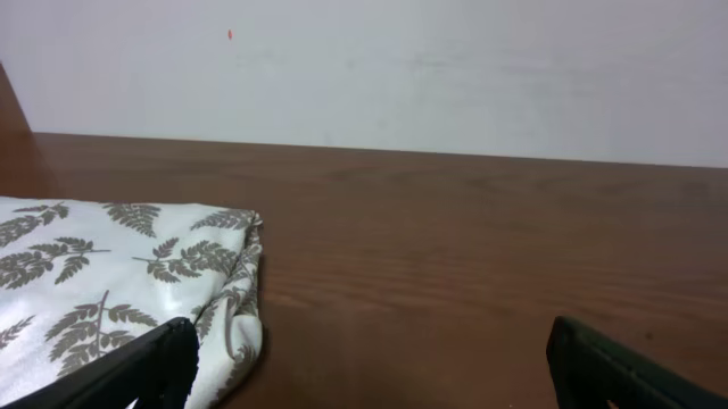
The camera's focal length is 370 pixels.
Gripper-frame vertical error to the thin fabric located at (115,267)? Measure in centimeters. Down: 8.5 cm
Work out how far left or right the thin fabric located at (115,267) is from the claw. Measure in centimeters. Left: 18.2 cm
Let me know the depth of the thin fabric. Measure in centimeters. 26.6 cm
